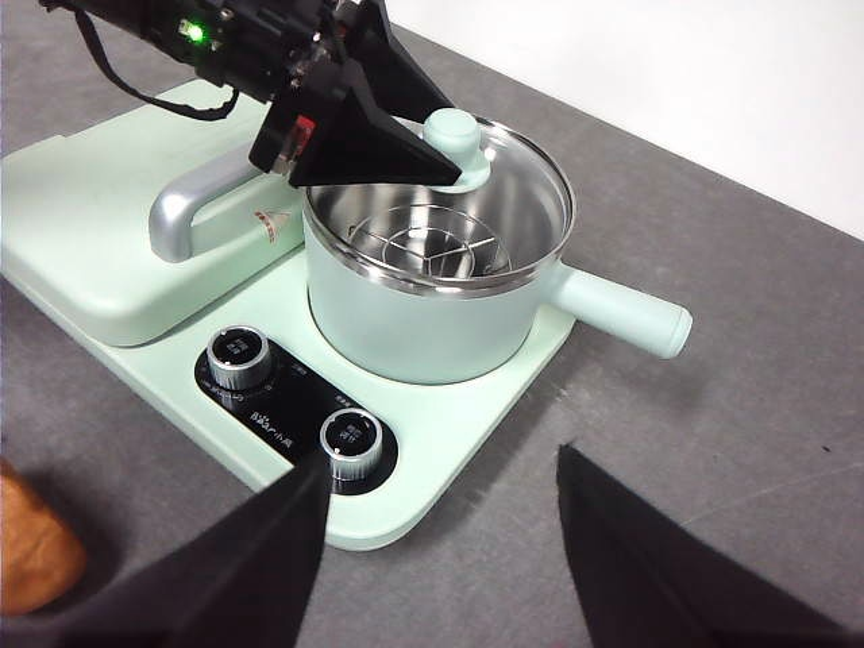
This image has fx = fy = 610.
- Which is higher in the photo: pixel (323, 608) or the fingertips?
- The fingertips are higher in the photo.
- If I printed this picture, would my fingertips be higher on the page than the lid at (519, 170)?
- No.
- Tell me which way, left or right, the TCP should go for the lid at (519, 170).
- For the lid at (519, 170), it's right.
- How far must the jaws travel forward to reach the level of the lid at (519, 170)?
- 281mm.
